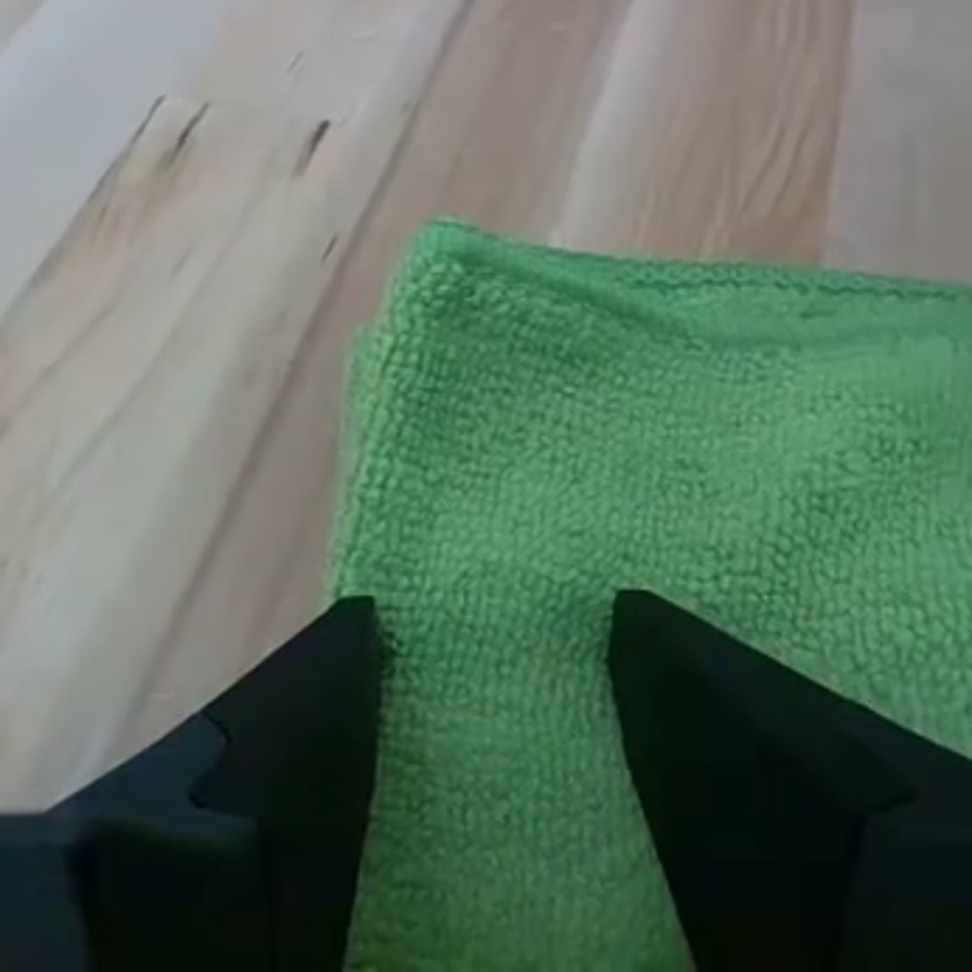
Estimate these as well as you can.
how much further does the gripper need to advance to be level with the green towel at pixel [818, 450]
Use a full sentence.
Along where the gripper points, the separation between its tips and the green towel is 2.0 cm.
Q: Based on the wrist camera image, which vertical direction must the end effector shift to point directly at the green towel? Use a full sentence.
Seen from the hand camera, aiming at the green towel calls for a shift up.
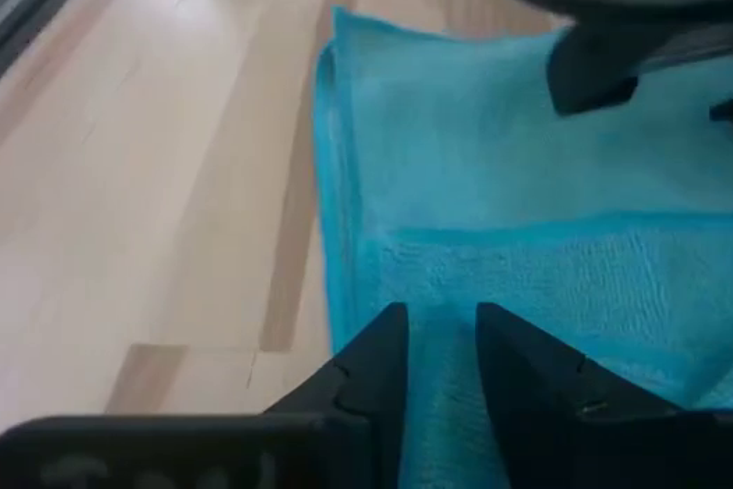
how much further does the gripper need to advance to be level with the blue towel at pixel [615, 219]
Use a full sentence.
Along where the gripper points, the separation between its tips and the blue towel is 3.2 cm.
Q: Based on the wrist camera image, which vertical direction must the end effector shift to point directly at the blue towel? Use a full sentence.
Seen from the hand camera, aiming at the blue towel calls for a shift up.
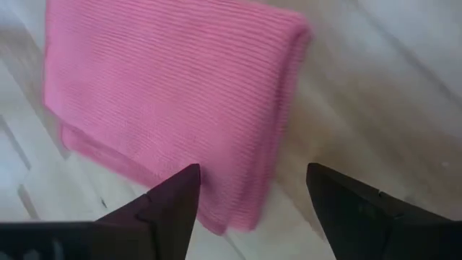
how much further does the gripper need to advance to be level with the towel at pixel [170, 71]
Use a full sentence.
Along where the gripper points, the separation between its tips and the towel is 2.4 cm.
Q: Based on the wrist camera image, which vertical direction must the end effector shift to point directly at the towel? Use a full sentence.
Seen from the hand camera, aiming at the towel calls for a shift up.
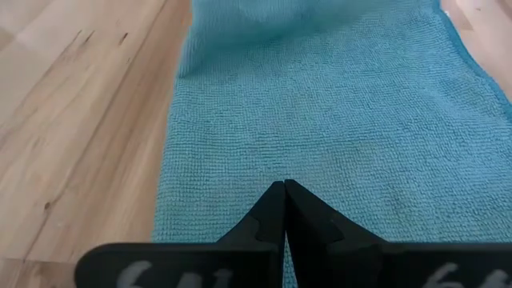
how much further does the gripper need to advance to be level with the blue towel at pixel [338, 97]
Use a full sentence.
Along where the gripper points, the separation between its tips and the blue towel is 5.7 cm.
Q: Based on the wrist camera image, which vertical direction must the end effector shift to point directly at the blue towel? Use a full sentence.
Seen from the hand camera, aiming at the blue towel calls for a shift up.
